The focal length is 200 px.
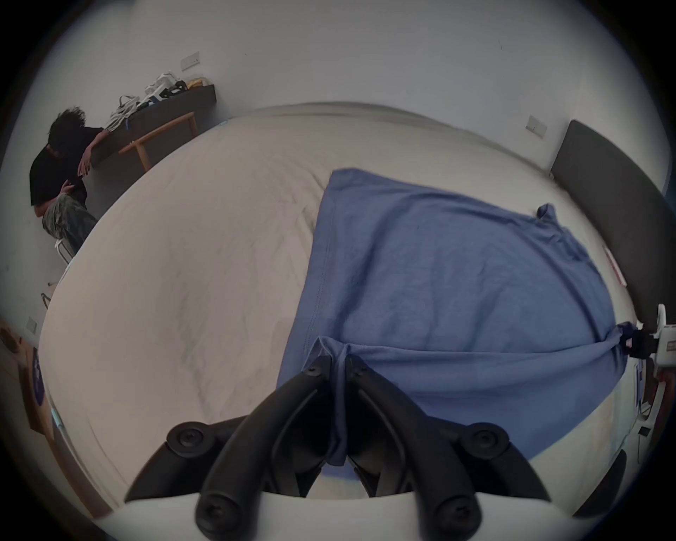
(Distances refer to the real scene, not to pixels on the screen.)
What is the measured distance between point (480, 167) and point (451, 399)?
59.3cm

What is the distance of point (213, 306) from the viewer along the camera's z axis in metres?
0.165

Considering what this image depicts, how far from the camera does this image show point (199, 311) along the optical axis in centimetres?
16.0

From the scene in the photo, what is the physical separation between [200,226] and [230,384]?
21.3 cm

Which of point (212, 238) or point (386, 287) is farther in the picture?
point (212, 238)

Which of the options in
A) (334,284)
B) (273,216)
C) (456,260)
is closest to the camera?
(334,284)

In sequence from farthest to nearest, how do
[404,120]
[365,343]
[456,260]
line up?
[404,120], [456,260], [365,343]

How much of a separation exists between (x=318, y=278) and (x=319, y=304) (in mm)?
28

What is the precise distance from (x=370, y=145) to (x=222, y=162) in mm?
349

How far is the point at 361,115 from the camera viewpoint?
2.148ft

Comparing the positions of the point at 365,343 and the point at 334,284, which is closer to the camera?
the point at 365,343

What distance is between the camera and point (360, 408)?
0.241 feet

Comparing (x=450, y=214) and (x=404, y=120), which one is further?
(x=404, y=120)

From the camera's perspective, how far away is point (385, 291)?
0.593 feet

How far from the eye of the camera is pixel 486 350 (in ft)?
0.457

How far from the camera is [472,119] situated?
0.739 m

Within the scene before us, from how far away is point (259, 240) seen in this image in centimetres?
21.5

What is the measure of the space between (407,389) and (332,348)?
0.065 metres

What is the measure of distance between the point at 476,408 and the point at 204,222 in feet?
1.218

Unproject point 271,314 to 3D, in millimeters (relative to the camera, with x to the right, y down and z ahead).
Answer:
(-58, 37, 164)

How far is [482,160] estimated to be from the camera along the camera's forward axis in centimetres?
47.9

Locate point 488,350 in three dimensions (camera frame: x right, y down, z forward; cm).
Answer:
(13.7, 7.2, 13.9)

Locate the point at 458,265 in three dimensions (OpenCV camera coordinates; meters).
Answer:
(0.139, -0.007, 0.205)
